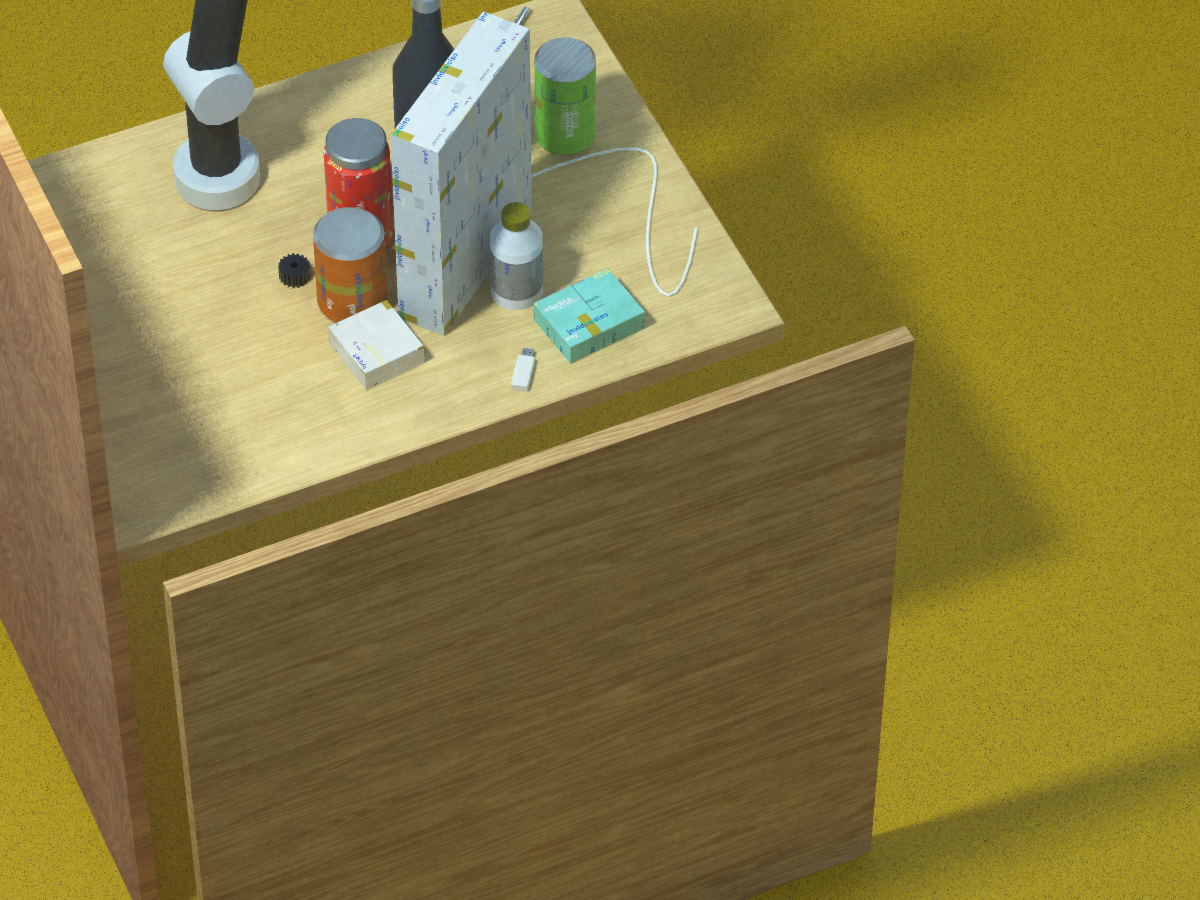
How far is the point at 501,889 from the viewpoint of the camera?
5.014 meters

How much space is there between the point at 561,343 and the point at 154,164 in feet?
1.694

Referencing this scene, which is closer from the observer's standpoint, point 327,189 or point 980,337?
point 327,189

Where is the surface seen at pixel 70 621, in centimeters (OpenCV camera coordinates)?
(-56.5, 18.3, 500.8)

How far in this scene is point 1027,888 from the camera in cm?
525.7

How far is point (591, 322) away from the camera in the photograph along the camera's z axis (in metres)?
4.892

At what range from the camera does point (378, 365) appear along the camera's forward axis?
15.919 ft

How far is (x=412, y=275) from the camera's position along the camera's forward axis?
15.962ft

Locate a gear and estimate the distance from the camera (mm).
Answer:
[294, 270], 4949 mm

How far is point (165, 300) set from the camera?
16.225ft

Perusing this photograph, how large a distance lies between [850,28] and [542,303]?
4.355 feet

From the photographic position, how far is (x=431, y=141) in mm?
4708

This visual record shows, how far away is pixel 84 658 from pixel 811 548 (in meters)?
0.802

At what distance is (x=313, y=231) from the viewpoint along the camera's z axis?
4.865 m

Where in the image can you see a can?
(565, 96)

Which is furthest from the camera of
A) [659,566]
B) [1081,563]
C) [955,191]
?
[955,191]

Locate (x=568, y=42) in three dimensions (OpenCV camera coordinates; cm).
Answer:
(-3.4, -43.6, 501.9)

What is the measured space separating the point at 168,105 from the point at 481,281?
3.855 feet

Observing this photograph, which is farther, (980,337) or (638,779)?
(980,337)
